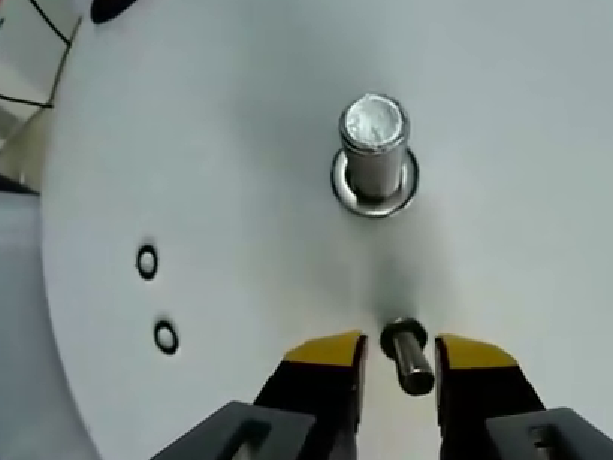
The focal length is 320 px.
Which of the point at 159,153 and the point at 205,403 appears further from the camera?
the point at 159,153

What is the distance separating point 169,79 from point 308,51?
3.71 inches

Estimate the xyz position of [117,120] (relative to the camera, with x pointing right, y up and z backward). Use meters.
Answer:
(-0.138, 0.069, -0.186)

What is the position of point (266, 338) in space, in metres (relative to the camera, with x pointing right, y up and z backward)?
(-0.020, -0.050, -0.142)

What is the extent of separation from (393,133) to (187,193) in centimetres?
12.3

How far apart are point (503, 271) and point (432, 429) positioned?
82 mm

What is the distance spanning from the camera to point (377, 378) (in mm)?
128

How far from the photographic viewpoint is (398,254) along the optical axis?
0.435ft

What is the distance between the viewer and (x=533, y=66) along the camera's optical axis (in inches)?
4.97

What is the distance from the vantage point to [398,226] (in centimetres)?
13.4

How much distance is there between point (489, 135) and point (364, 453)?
16.7 centimetres

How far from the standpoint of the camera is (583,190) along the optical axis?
113 mm

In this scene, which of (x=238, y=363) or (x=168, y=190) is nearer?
(x=238, y=363)

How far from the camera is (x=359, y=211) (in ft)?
0.403

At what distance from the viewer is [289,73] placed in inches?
6.18

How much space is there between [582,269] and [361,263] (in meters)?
0.109

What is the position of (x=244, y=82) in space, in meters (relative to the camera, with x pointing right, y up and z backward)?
(-0.038, 0.080, -0.163)

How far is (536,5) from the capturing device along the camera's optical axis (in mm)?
129

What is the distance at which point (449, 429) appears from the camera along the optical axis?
65mm

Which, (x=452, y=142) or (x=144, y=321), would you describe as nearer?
(x=452, y=142)

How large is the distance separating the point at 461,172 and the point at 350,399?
0.109m
